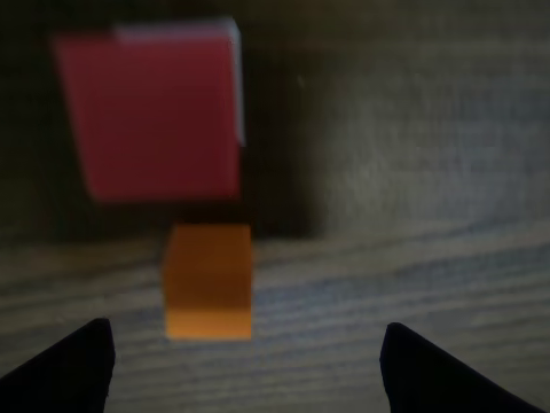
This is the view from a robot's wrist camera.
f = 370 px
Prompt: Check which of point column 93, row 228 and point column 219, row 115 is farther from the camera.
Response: point column 93, row 228

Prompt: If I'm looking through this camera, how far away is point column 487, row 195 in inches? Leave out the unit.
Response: 5.1

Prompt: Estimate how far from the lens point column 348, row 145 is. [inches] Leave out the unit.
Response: 4.6

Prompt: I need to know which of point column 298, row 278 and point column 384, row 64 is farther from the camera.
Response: point column 298, row 278

